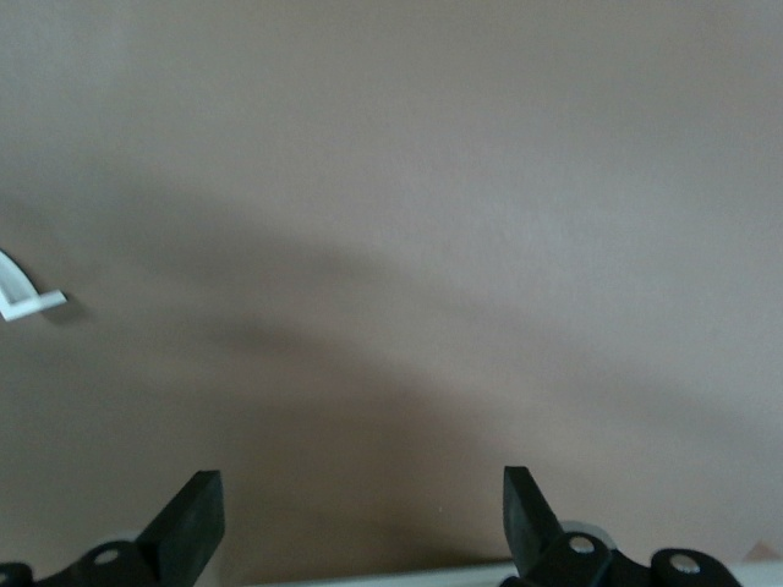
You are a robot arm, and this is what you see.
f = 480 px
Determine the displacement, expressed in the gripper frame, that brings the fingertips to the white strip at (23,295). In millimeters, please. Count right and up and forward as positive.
[-232, +52, +146]
